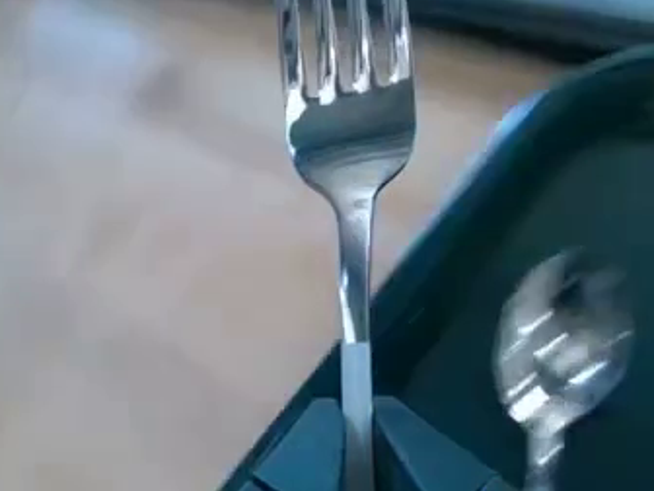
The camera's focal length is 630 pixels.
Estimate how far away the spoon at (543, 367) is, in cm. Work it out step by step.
Actual size: about 3.6 cm
Endpoints: (497, 342), (603, 400)
Apparent size = sqrt((603 - 497)^2 + (400 - 342)^2) = 121 px
Depth = focal length * actual size / apparent size = 630 * 3.6 / 121 = 18.7 cm
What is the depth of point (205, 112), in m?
0.315
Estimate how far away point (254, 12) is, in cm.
34.7
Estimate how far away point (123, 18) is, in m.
0.373
